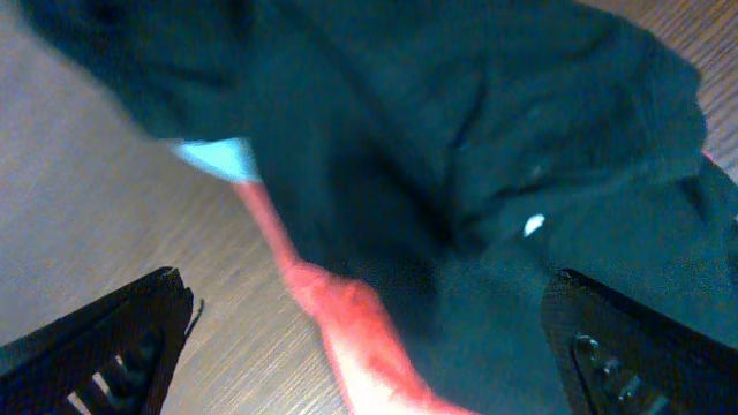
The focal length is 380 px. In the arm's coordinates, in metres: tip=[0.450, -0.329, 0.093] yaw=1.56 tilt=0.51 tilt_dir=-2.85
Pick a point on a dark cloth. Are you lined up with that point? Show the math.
Dark cloth: pixel (551, 142)
Where the gripper would land: (393, 293)
Offset right in the picture ≈ 0.066 m
Offset up in the picture ≈ 0.067 m
Picture right, in the arm's axes = (cos(yaw), sin(yaw)) = (cos(1.56), sin(1.56)) = (0.011, 1.000)
Picture up, in the arm's axes = (-sin(yaw), cos(yaw)) = (-1.000, 0.011)
Move = offset right · picture right + offset up · picture up = 0.066 · (0.011, 1.000) + 0.067 · (-1.000, 0.011) = (-0.066, 0.067) m
Goal = tip + move = (0.450, -0.329) + (-0.066, 0.067) = (0.384, -0.262) m
Distance to move = √((-0.066)² + 0.067²) = 0.094 m
Lined up (within 0.02 m)? 0.094 ≥ 0.02, so no
